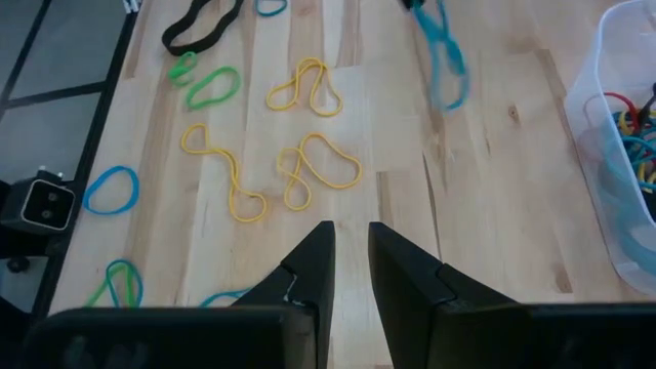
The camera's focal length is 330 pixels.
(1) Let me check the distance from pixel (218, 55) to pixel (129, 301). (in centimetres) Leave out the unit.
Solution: 28.8
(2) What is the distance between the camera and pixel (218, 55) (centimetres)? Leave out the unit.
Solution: 40.7
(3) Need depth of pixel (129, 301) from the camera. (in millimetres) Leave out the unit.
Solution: 300
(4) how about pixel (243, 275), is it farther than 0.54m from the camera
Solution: no
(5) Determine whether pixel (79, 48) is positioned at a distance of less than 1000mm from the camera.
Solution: no
